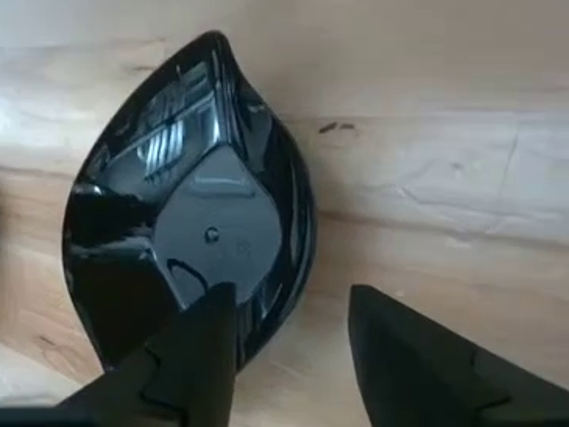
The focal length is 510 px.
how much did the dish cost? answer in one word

unknown

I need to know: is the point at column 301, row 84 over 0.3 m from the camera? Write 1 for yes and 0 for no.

0

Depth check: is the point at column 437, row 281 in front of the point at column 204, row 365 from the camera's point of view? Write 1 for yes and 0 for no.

0

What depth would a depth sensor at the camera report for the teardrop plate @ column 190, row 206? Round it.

0.13 m.

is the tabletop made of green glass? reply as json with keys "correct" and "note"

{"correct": false, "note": "the surface is light-colored wood, not green glass"}

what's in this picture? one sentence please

a shiny black dish with pointed ends sits on a light wooden surface, with two dark gripper fingers at the bottom of the view.

